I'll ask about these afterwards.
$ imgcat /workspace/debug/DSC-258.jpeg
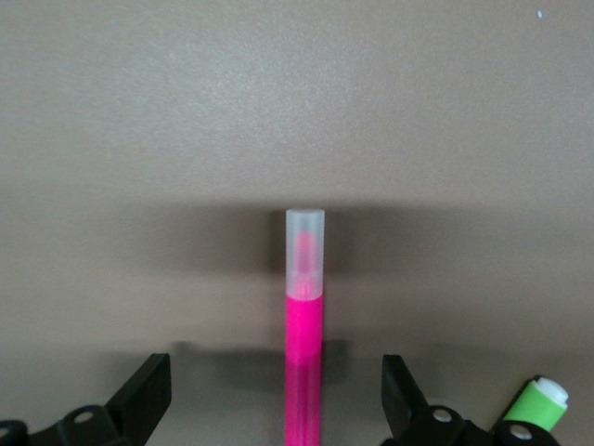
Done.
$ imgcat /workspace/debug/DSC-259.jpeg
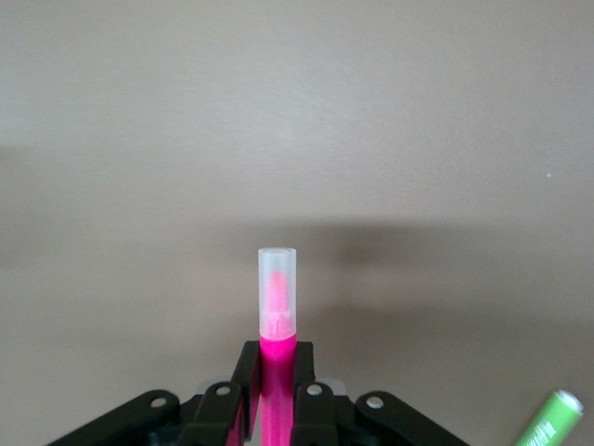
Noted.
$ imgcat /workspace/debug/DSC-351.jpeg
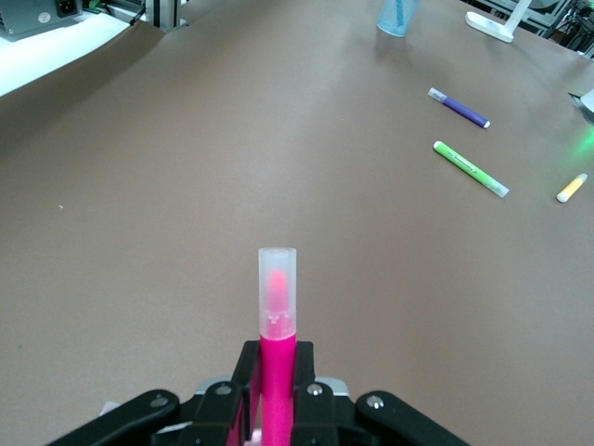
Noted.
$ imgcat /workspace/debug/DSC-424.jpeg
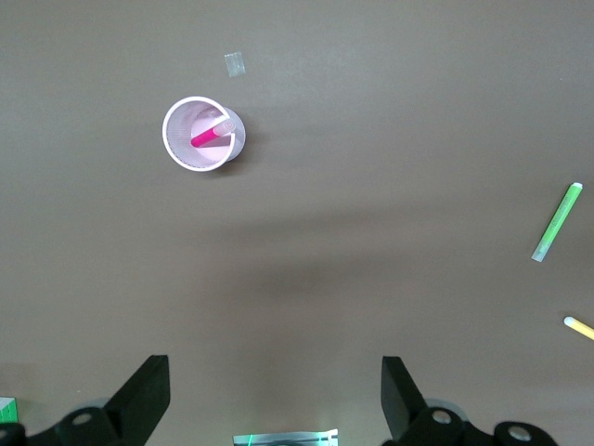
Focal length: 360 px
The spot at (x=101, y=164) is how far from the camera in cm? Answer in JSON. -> {"answer_cm": 55.0}
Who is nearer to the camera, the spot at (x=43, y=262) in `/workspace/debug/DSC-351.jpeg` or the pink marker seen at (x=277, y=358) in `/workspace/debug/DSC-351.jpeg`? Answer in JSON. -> {"answer": "pink marker seen at (x=277, y=358) in `/workspace/debug/DSC-351.jpeg`"}
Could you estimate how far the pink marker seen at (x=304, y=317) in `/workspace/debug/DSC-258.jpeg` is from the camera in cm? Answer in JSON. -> {"answer_cm": 14.6}
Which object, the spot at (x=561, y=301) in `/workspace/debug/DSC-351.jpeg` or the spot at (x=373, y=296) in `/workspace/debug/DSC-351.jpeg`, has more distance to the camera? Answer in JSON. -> {"answer": "spot at (x=561, y=301) in `/workspace/debug/DSC-351.jpeg`"}
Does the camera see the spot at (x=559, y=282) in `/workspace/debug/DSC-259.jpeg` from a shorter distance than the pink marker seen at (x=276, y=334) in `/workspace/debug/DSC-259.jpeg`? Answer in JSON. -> {"answer": false}
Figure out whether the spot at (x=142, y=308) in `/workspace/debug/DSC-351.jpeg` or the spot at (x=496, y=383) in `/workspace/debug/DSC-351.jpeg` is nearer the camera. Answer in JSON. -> {"answer": "spot at (x=142, y=308) in `/workspace/debug/DSC-351.jpeg`"}
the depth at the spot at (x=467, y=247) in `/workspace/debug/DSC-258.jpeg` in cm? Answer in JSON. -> {"answer_cm": 15.0}
